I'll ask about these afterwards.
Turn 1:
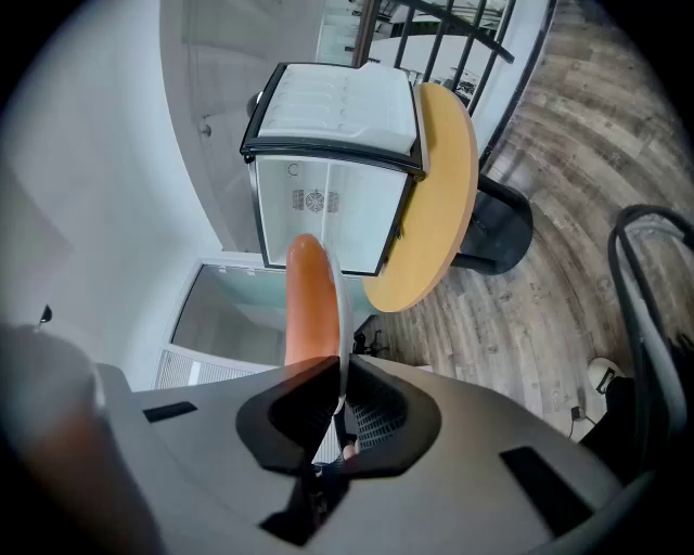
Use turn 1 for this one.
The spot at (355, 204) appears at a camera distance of 65.7 cm.
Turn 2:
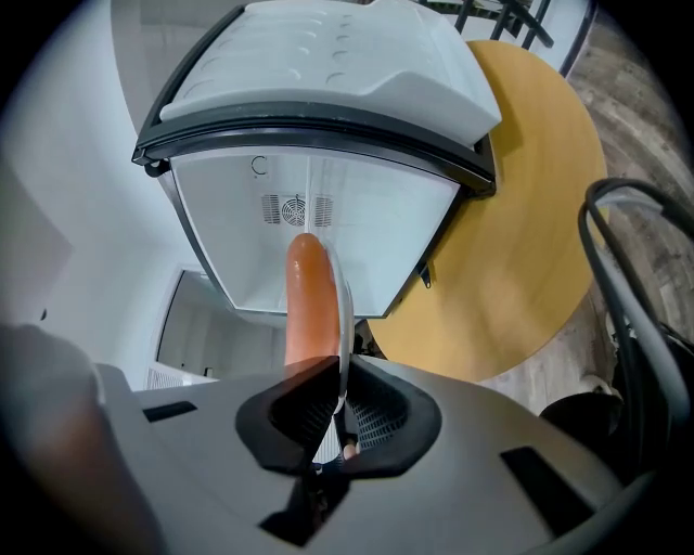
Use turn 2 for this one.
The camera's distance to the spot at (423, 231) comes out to 27.0 cm.
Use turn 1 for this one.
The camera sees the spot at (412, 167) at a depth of 35.1 cm.
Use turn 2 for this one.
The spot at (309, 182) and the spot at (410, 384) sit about 42.3 cm from each other.
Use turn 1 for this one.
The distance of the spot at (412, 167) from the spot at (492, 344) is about 101.4 cm.
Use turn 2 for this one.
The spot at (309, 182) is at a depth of 36.3 cm.
